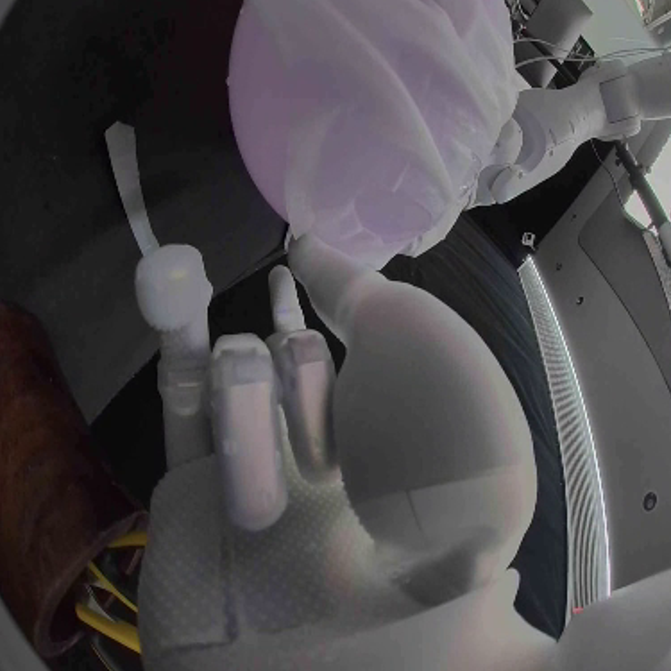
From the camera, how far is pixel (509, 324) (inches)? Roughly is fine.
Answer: 53 inches
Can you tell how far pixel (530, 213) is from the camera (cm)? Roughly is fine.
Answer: 182 centimeters
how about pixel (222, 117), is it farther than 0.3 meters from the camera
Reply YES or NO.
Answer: NO
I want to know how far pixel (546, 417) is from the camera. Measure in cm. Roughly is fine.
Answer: 108 centimeters
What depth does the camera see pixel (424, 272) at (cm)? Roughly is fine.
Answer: 111 centimeters
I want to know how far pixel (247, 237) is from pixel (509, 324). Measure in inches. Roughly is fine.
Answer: 65 inches
